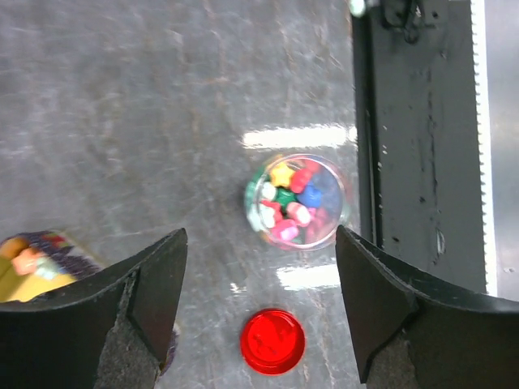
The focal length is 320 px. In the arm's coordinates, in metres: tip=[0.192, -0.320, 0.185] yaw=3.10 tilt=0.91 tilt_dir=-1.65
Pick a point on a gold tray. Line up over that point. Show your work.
Gold tray: pixel (37, 285)
Going straight down, the gripper lands at: (255, 221)
Error right in the picture ≈ -0.207 m
Error up in the picture ≈ -0.062 m
Picture right, in the arm's axes = (cos(yaw), sin(yaw)) = (cos(3.10), sin(3.10)) = (-0.999, 0.042)
Picture up, in the arm's axes = (-sin(yaw), cos(yaw)) = (-0.042, -0.999)
Move = error right · picture right + error up · picture up = -0.207 · (-0.999, 0.042) + (-0.062) · (-0.042, -0.999) = (0.209, 0.053) m
Target = tip + move = (0.192, -0.320) + (0.209, 0.053) = (0.401, -0.267) m
Length of the move = √(0.209² + 0.053²) = 0.216 m
Lined up before moving (within 0.02 m)? 0.216 ≥ 0.02, so no
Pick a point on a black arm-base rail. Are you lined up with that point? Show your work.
Black arm-base rail: pixel (418, 146)
Going straight down, the gripper lands at: (255, 221)
Error right in the picture ≈ 0.174 m
Error up in the picture ≈ 0.076 m
Picture right, in the arm's axes = (cos(yaw), sin(yaw)) = (cos(3.10), sin(3.10)) = (-0.999, 0.042)
Picture up, in the arm's axes = (-sin(yaw), cos(yaw)) = (-0.042, -0.999)
Move = error right · picture right + error up · picture up = 0.174 · (-0.999, 0.042) + 0.076 · (-0.042, -0.999) = (-0.177, -0.069) m
Target = tip + move = (0.192, -0.320) + (-0.177, -0.069) = (0.015, -0.389) m
Length of the move = √((-0.177)² + (-0.069)²) = 0.190 m
Lined up (within 0.02 m)? 0.190 ≥ 0.02, so no
